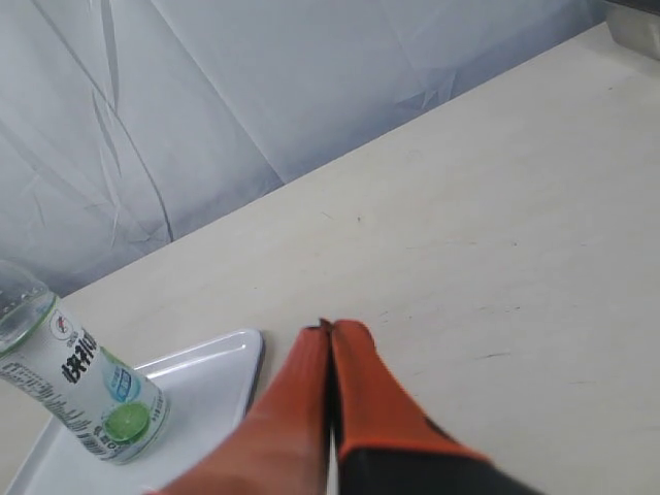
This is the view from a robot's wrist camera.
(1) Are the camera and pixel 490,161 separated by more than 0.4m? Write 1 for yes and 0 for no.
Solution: 1
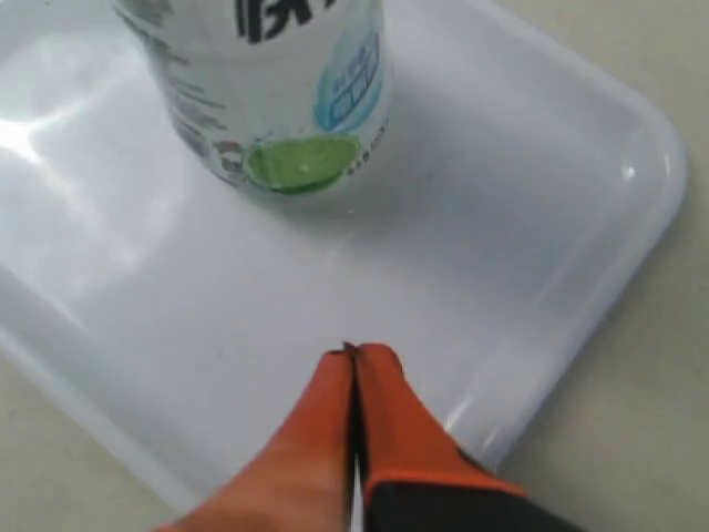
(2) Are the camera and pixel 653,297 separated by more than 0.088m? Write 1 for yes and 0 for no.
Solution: 1
